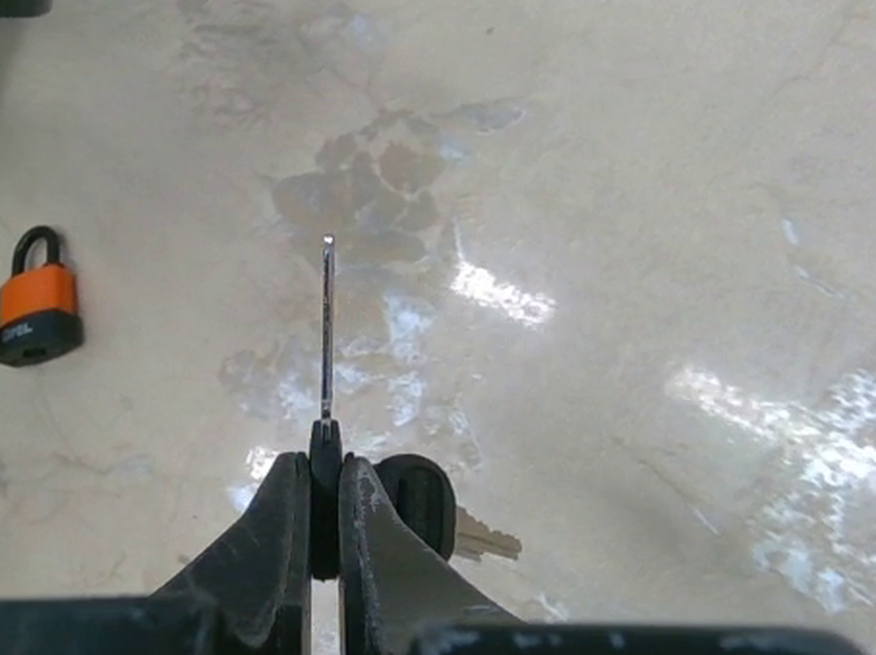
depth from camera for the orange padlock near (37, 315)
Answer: 370 millimeters
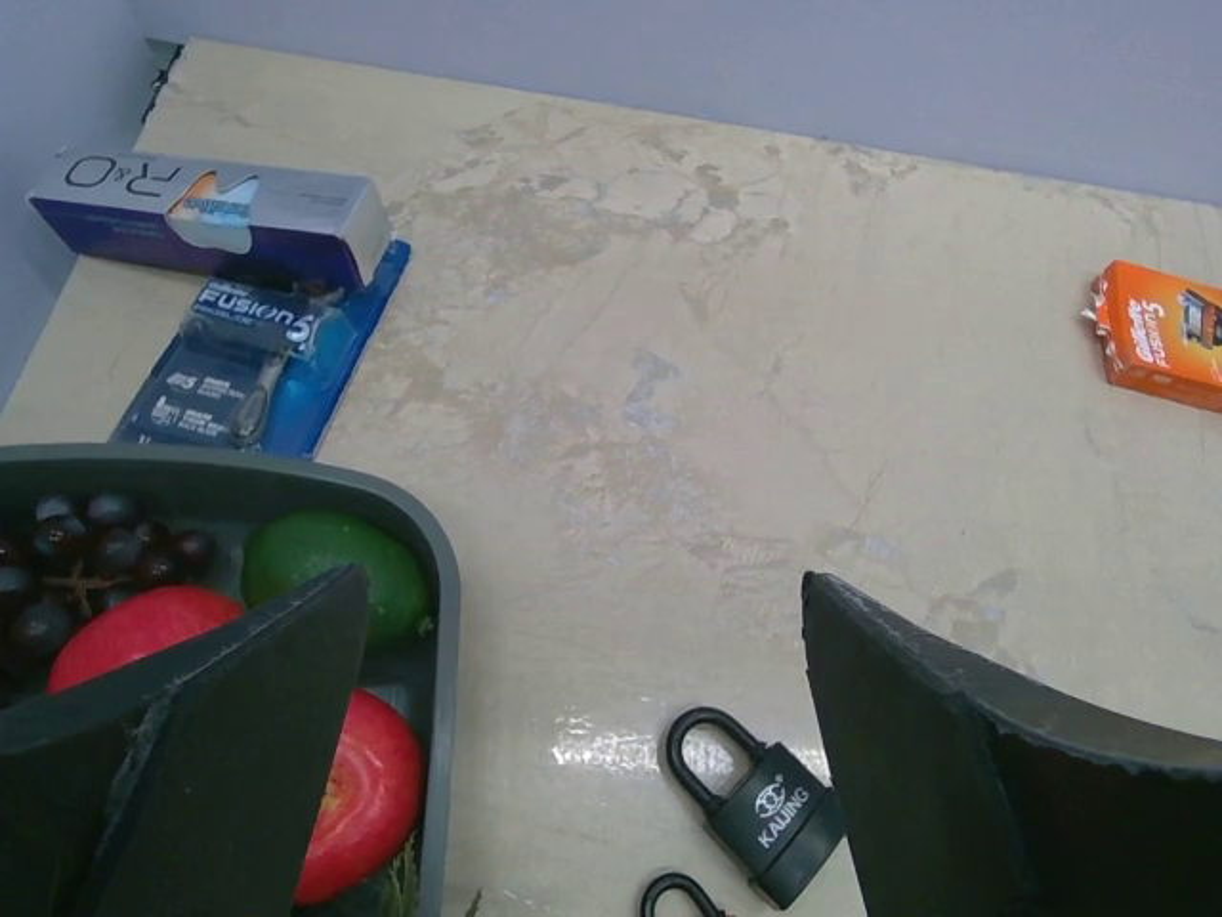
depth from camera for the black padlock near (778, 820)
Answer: 331 millimeters
